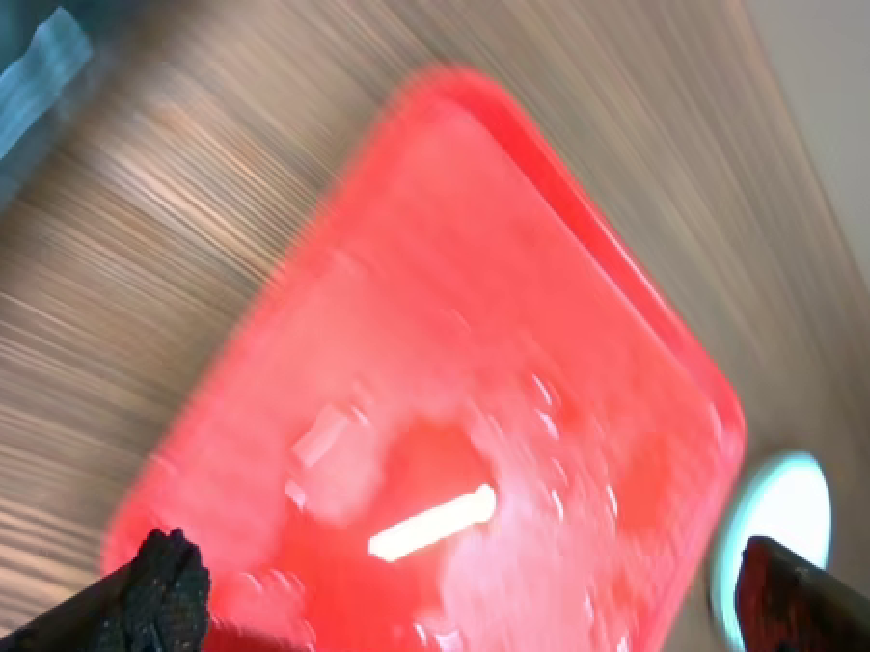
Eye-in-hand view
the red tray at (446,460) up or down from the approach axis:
Down.
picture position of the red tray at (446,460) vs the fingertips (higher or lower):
Higher.
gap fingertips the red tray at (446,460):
251 mm.
